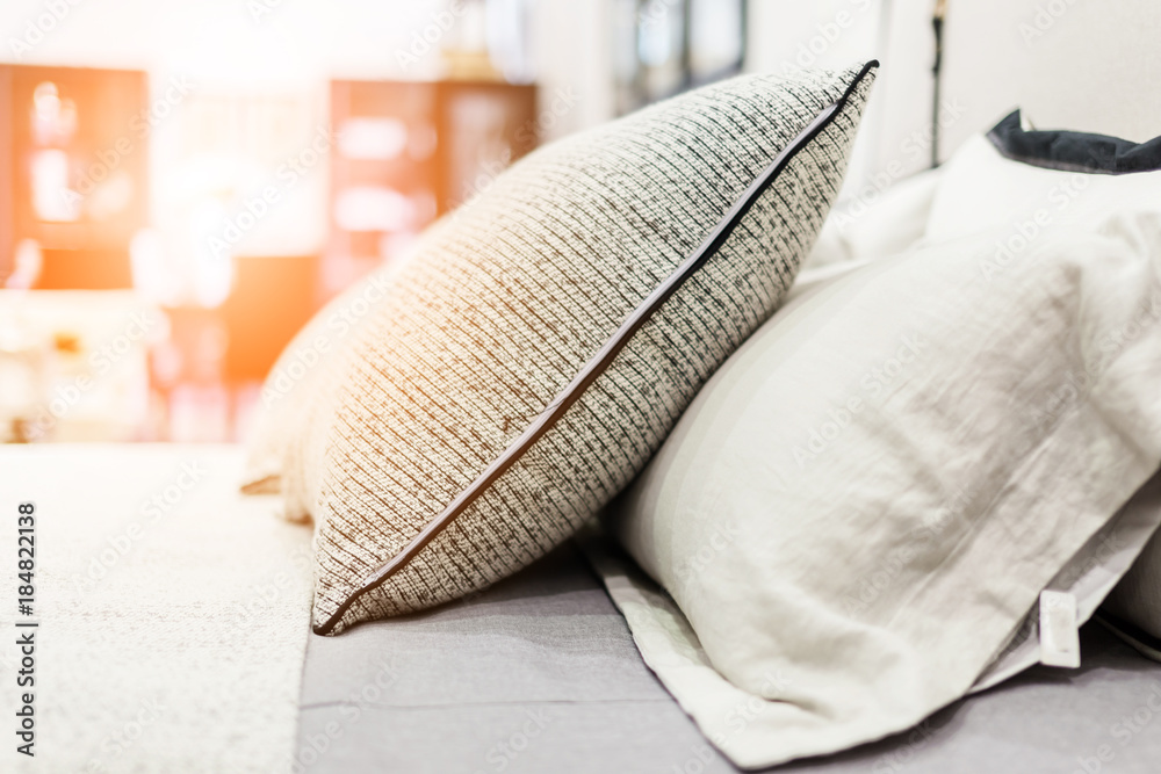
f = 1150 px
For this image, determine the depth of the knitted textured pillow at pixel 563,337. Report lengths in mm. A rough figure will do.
693
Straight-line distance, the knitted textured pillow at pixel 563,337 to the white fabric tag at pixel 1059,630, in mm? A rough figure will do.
325
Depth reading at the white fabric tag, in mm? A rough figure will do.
633
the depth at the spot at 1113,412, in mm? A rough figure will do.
620
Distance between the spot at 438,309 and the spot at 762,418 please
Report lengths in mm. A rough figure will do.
212
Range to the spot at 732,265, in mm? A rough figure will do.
720
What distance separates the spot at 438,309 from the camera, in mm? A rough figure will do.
719
